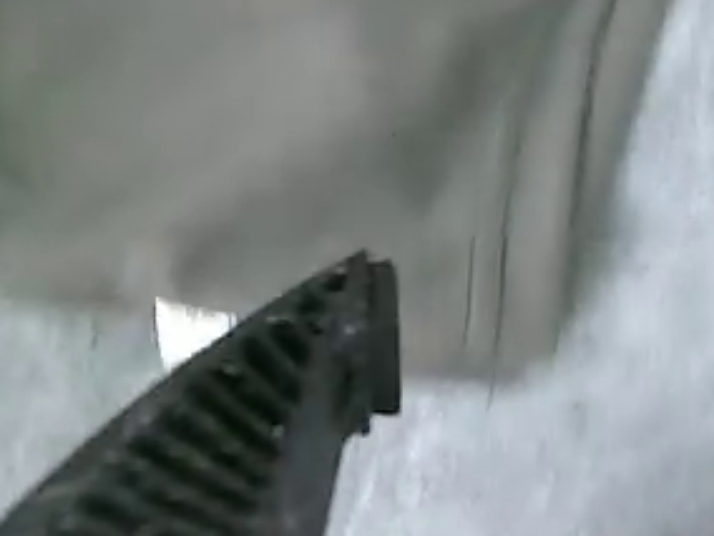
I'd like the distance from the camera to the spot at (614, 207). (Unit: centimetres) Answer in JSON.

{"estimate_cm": 23.0}

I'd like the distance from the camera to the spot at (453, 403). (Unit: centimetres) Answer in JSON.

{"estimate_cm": 25.0}

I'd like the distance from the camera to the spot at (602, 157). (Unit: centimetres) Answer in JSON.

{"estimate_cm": 22.5}

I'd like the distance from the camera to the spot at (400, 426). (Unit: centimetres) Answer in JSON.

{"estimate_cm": 25.4}

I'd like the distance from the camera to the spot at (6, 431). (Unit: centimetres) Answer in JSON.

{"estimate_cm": 26.1}

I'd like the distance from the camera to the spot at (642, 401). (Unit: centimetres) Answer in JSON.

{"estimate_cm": 24.7}

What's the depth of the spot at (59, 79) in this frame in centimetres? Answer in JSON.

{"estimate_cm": 22.7}

